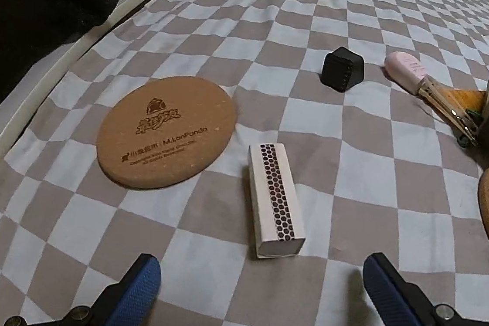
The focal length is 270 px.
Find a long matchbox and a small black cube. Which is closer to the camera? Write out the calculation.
Long matchbox: pixel (276, 195), depth ≈ 11.8 cm
Small black cube: pixel (343, 69), depth ≈ 18.0 cm
Comparison: 11.8 < 18.0
Closer to the camera: long matchbox
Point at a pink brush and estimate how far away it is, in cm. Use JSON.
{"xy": [421, 79], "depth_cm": 18.1}
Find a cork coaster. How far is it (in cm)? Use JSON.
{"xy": [166, 137], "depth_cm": 15.4}
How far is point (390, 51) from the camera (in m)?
0.223
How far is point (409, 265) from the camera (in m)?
0.120
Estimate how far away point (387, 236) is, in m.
0.129
